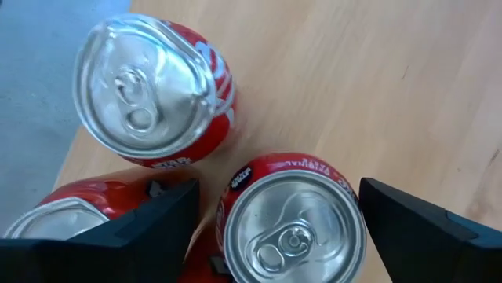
[request] From the camera's view, which way should the gripper move to reach the red cola can at (154, 86): left or right?
[reply] left
[request] What sign is the silver can at (67, 216)'s horizontal offset from centre if leftward counts as positive, negative or positive?
[reply] positive
[request] Is the list [the silver can at (67, 216), the red cola can at (154, 86)] already sorted by image x from smallest to largest, with x growing rightward?
[reply] yes
